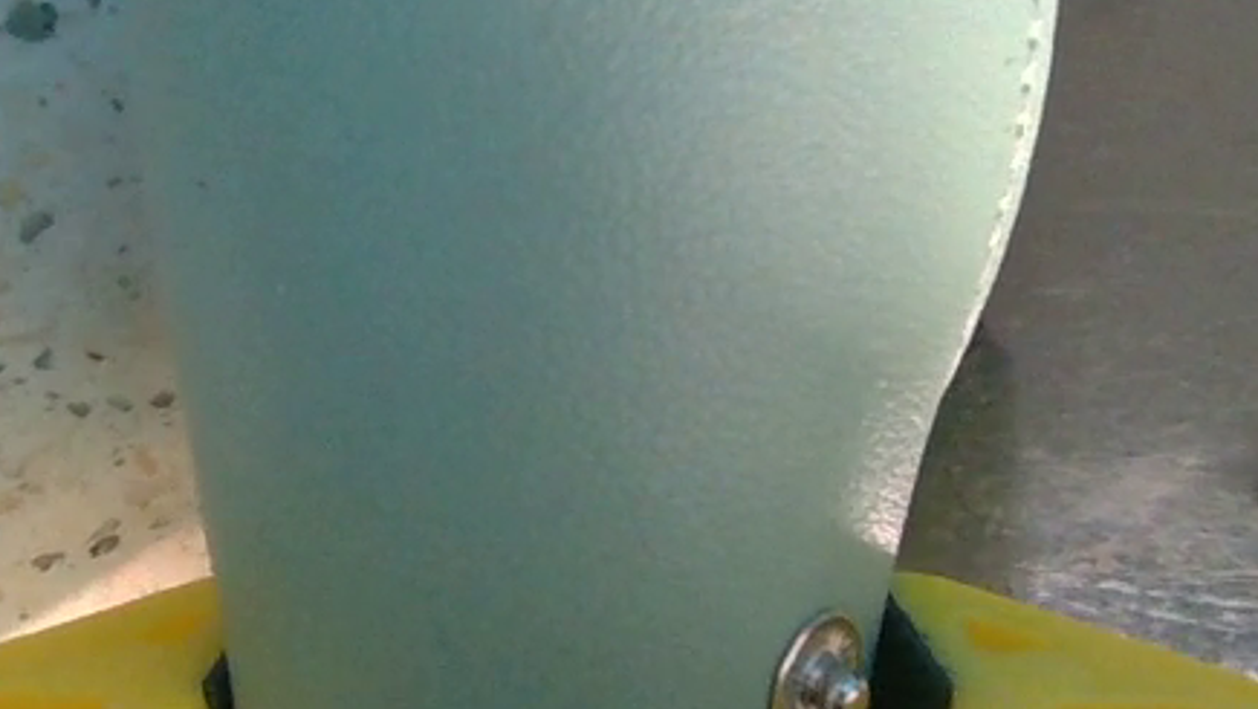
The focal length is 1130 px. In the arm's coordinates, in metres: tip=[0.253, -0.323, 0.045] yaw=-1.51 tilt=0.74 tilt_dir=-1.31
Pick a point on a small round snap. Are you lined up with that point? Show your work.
Small round snap: at (819, 690)
Going straight down, the gripper lands at: (579, 629)
Error right in the picture ≈ -0.003 m
Error up in the picture ≈ 0.013 m (measured in the arm's xy plane; from this camera angle, the point appears below the landing spot)
Picture right, in the arm's axes = (cos(yaw), sin(yaw)) = (cos(-1.51), sin(-1.51)) = (0.061, -0.998)
Picture up, in the arm's axes = (-sin(yaw), cos(yaw)) = (0.998, 0.061)
Move = error right × picture right + error up × picture up = -0.003 × (0.061, -0.998) + 0.013 × (0.998, 0.061) = (0.013, 0.004) m
Goal = tip + move = (0.253, -0.323) + (0.013, 0.004) = (0.266, -0.319) m
Length of the move = √(0.013² + 0.004²) = 0.014 m
Lined up (within 0.02 m)? 0.014 < 0.02, so yes
